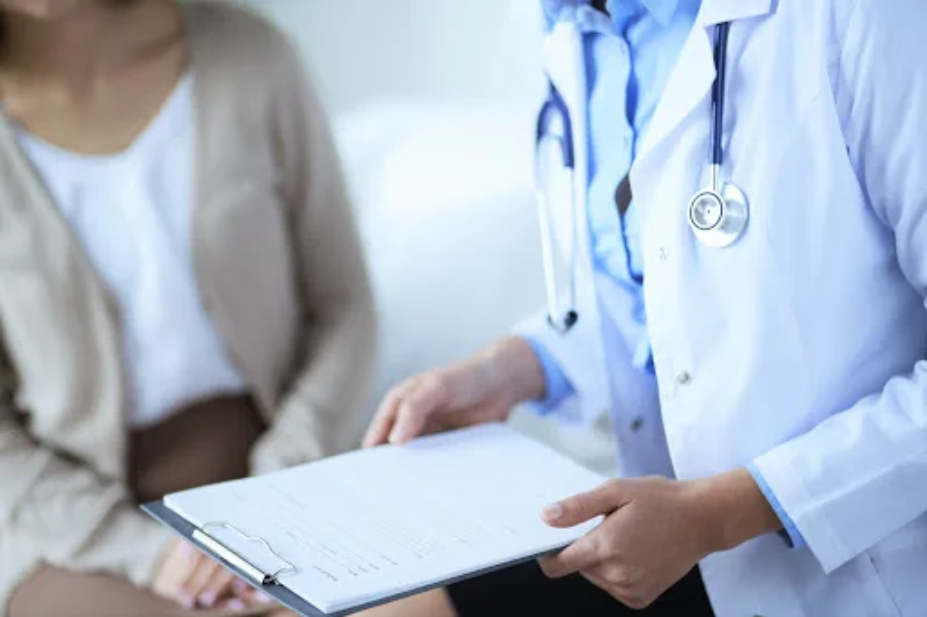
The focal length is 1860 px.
Determine the physical width of the stethoscope at [705, 207]. I need it in feet. Leave out the unit.
=> 0.6
depth of the stethoscope at [705, 207]
I need it in feet. Leave out the unit.
=> 4.4
Roughly how long would you say the clipboard at [279, 576] is? I need it in feet. Leave out the unit.
=> 1.0
Measure the white paper form at [397, 514] to the clipboard clip at [239, 558], straight line. I need it in feet. Leave out the unit.
=> 0.4
